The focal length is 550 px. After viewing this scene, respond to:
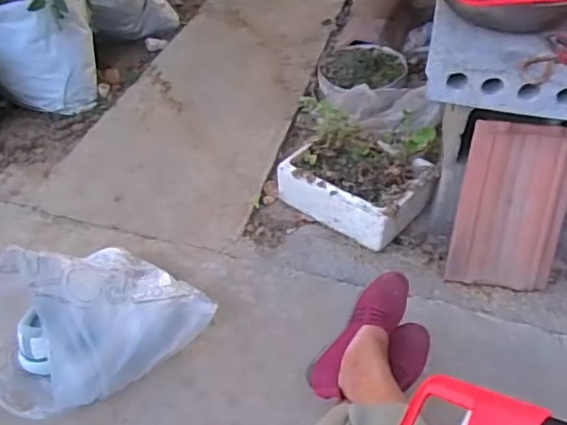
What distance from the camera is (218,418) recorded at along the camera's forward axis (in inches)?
37.19

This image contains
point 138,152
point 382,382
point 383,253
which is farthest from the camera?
point 138,152

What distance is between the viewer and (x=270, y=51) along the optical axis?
184.6 centimetres

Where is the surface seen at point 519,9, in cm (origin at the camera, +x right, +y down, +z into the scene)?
(42.9, -37.1, 101.9)

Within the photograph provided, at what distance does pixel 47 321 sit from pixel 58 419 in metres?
0.188

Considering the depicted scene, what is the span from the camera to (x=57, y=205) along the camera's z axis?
1.325 m

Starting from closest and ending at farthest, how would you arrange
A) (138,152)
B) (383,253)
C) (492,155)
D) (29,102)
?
1. (492,155)
2. (383,253)
3. (138,152)
4. (29,102)

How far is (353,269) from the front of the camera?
120.5cm

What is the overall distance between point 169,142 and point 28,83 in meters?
0.471

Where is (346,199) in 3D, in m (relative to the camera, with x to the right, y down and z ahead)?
(0.139, -0.029, 1.222)

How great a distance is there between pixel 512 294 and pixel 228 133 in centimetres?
83.7

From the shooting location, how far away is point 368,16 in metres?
1.890

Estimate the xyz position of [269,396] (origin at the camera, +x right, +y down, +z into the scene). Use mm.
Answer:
(-25, 324, 969)

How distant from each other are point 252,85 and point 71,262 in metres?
1.014

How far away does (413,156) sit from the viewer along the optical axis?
1278 mm

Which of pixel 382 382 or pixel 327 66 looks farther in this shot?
pixel 327 66

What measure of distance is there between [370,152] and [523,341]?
54.8cm

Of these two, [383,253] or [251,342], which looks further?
[383,253]

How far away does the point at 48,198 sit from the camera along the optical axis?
133.9 centimetres

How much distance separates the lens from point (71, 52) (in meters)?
1.550

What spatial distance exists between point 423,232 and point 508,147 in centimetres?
30.5

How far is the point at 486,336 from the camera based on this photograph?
1.071 meters

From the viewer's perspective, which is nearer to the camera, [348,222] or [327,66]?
[348,222]
